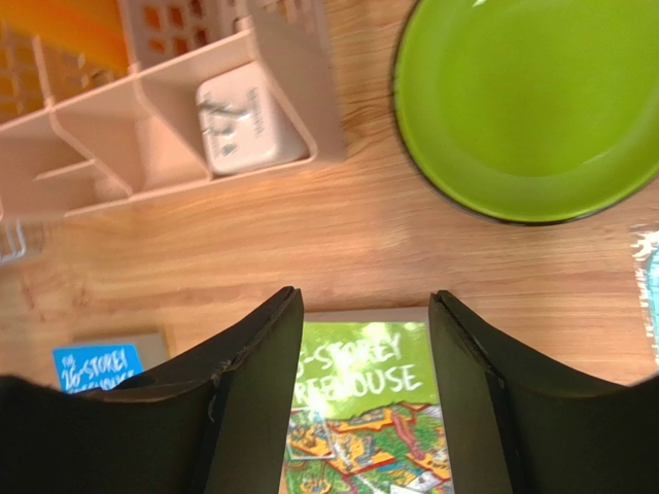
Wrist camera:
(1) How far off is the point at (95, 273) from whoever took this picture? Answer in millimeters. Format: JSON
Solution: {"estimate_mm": 442}
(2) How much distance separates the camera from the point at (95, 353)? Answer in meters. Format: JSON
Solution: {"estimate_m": 0.421}
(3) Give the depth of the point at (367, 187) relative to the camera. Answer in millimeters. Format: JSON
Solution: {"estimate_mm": 297}
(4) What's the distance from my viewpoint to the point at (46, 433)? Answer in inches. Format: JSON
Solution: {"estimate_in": 1.6}
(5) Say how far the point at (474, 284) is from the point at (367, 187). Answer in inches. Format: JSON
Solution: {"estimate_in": 3.7}
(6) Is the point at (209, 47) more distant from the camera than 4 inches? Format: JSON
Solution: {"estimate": true}
